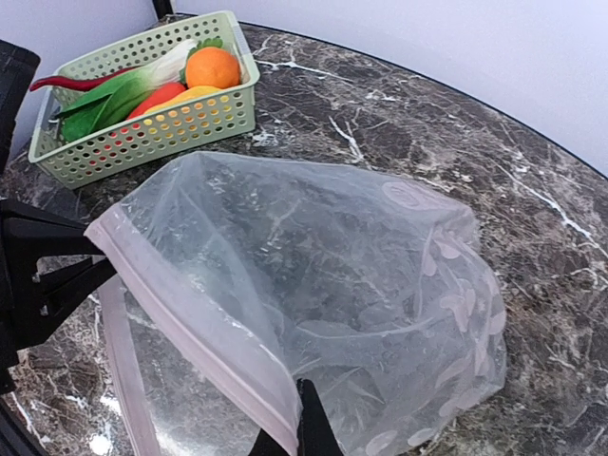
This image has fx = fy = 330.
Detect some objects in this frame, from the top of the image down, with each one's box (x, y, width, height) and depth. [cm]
1. green plastic basket: [28, 11, 231, 177]; 33.8 cm
2. green leafy vegetable: [180, 37, 43, 48]; 40.8 cm
3. green leafy vegetable: [58, 39, 142, 103]; 34.3 cm
4. orange fruit: [185, 47, 55, 42]; 36.8 cm
5. red chili pepper: [29, 66, 108, 25]; 35.7 cm
6. red vegetable: [127, 83, 58, 37]; 38.2 cm
7. yellow fruit: [144, 86, 76, 28]; 35.1 cm

